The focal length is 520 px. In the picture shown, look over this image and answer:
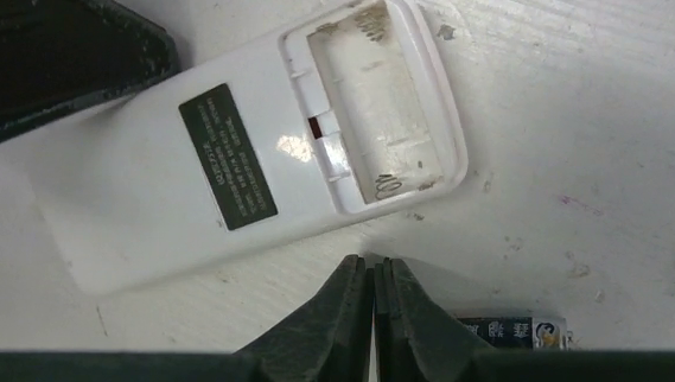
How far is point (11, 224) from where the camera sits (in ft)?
0.664

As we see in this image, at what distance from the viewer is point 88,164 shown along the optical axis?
0.527 feet

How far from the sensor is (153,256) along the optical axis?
0.159 meters

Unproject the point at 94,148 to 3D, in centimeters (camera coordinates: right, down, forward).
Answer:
(-7.1, -1.2, 15.8)

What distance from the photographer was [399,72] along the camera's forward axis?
0.424 feet

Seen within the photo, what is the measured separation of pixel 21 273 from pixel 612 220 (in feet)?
0.682

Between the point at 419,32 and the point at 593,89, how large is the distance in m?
0.045

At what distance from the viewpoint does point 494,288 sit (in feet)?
0.460

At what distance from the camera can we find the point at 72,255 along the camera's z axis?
0.174 metres

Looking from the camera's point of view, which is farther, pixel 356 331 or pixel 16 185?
pixel 16 185

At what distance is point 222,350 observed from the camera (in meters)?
0.178

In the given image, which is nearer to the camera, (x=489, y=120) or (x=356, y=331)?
(x=356, y=331)

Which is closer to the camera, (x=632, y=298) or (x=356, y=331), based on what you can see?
(x=356, y=331)

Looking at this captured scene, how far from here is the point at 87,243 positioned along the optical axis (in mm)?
169

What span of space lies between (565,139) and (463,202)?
0.102ft

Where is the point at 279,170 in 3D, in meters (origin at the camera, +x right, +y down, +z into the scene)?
(-0.015, -0.005, 0.136)

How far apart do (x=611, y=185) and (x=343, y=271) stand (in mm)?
71

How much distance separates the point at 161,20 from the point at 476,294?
12.4 cm

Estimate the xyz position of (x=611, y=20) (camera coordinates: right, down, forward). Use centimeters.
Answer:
(6.6, -4.1, 11.8)

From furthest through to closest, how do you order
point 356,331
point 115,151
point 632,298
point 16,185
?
point 16,185
point 115,151
point 632,298
point 356,331

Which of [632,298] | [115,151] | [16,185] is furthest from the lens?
[16,185]

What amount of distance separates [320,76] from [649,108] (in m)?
0.081

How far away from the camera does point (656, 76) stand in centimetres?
11.7
